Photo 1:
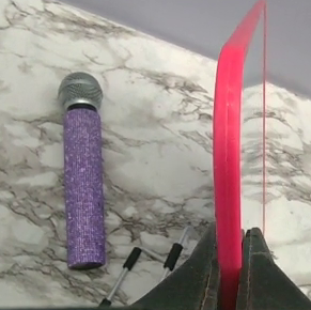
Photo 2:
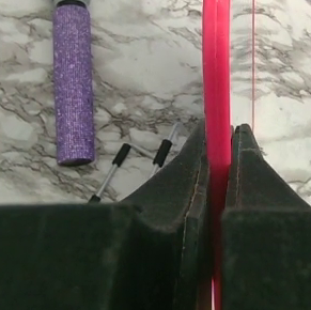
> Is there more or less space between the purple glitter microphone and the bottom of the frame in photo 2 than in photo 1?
more
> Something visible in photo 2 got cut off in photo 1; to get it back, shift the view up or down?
down
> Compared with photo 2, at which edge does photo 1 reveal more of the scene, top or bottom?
top
